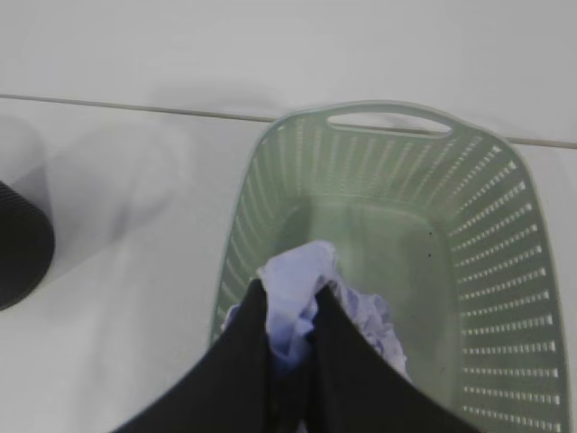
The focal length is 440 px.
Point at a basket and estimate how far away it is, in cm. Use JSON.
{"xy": [491, 299], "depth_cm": 25.3}
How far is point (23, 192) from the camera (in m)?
0.30
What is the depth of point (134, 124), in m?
0.32
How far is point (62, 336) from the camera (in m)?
0.27
